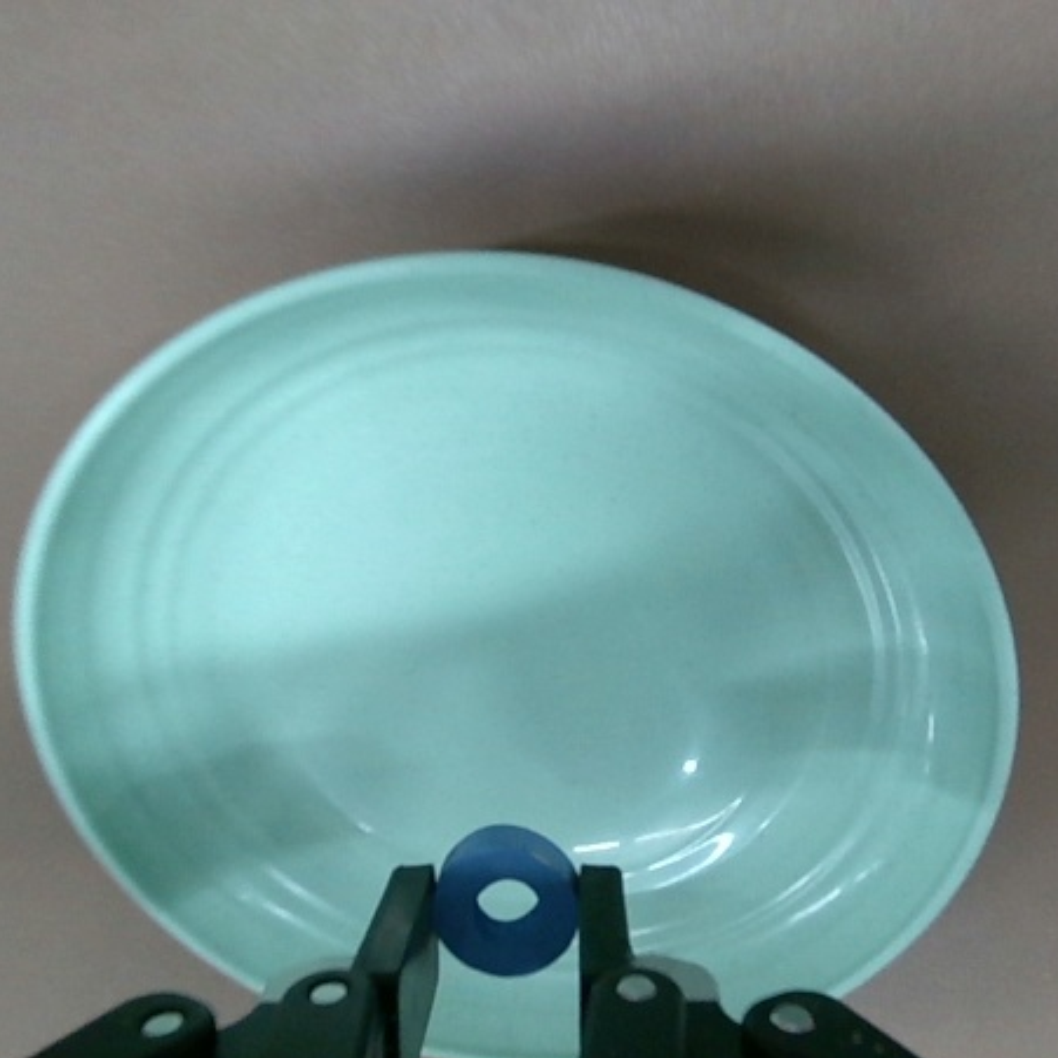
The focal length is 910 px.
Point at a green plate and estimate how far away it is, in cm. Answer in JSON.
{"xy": [507, 519], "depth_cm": 18.2}
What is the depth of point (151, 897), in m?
0.208
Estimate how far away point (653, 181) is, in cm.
15.5
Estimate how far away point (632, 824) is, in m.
0.216
